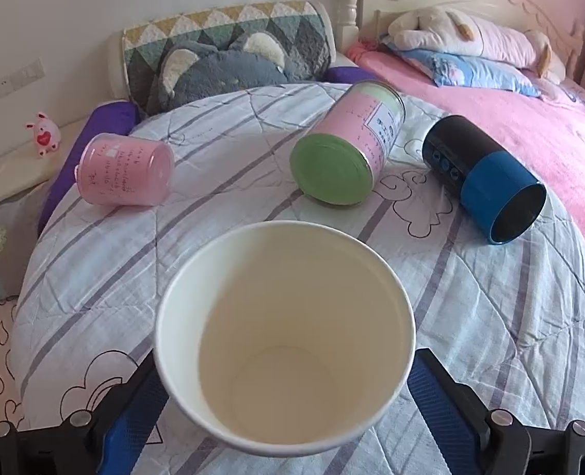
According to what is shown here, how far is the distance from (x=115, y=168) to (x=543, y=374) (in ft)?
1.12

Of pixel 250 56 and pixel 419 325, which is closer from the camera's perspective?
pixel 419 325

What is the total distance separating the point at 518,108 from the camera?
2.711ft

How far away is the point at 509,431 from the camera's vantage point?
56mm

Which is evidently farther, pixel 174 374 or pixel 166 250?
pixel 166 250

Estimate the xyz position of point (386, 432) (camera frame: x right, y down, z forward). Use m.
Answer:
(0.049, 0.098, 0.134)

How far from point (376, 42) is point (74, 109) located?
1235 millimetres

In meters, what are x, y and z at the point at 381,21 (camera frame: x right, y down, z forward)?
(0.353, -0.874, 1.024)

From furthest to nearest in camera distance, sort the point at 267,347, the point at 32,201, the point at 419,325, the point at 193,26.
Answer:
the point at 193,26 > the point at 32,201 > the point at 419,325 > the point at 267,347

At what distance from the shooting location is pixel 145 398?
0.08 metres

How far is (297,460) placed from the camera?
0.13 metres

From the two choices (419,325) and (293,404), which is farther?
(419,325)

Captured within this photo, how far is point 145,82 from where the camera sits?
0.84 metres

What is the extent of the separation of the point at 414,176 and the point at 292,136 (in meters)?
0.13

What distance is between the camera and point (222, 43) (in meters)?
0.84

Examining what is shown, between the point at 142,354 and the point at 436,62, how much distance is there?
112.9 centimetres

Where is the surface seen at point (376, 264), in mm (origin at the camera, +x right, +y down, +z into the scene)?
(27, 8, 99)

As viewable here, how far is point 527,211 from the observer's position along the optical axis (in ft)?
0.71

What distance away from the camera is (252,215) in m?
0.24

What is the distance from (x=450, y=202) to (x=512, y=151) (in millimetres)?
559

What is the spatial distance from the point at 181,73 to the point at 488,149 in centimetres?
84.4

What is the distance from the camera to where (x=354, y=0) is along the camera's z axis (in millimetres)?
949

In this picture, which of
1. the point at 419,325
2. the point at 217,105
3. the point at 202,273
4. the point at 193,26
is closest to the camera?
the point at 202,273
